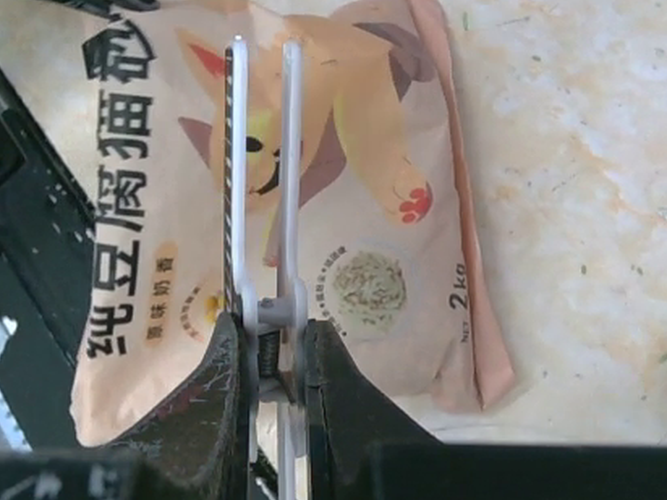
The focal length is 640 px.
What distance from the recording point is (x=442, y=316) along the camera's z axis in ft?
1.064

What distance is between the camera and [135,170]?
10.38 inches

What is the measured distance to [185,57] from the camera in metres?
0.266

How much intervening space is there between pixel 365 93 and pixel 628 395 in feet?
0.697

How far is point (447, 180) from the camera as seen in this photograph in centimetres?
33.8

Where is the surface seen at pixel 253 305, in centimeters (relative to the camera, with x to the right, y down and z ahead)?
(-1.8, 1.2, 14.0)

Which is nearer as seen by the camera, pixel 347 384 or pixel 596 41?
pixel 347 384

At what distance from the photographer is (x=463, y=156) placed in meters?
0.368

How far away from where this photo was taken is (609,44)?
37.8cm

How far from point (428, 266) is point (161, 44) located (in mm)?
165

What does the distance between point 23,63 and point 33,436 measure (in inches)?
10.81

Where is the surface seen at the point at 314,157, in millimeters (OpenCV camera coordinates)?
(-10, -46, 319)

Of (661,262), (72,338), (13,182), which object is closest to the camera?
(661,262)

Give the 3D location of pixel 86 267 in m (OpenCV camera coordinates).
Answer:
(-0.168, 0.012, 0.424)

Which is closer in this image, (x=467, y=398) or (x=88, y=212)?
(x=467, y=398)

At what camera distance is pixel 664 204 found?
1.168ft

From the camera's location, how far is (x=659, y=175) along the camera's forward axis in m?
0.359

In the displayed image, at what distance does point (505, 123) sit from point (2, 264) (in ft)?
1.151

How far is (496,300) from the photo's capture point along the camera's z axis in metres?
0.367

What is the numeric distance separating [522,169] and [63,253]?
0.306 m

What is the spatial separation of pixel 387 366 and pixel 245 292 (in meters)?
0.190

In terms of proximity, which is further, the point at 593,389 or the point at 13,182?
the point at 13,182

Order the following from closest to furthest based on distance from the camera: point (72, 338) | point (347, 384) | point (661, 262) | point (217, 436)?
point (217, 436), point (347, 384), point (661, 262), point (72, 338)
